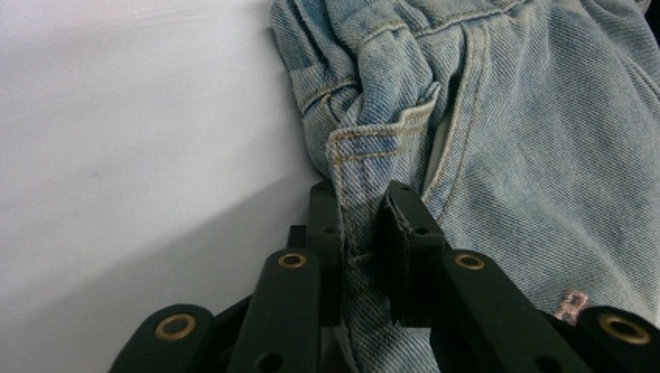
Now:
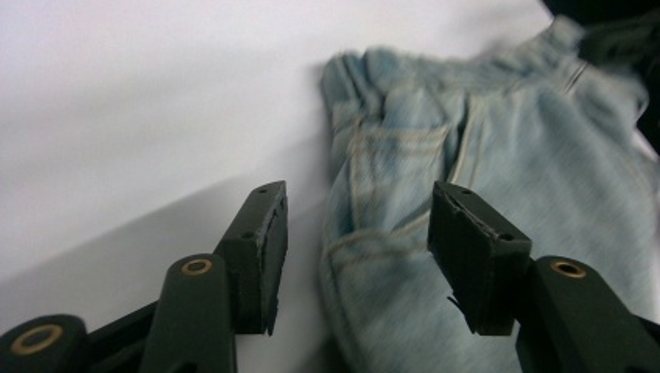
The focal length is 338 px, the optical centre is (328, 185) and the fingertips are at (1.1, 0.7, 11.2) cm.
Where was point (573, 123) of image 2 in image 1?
[591, 46]
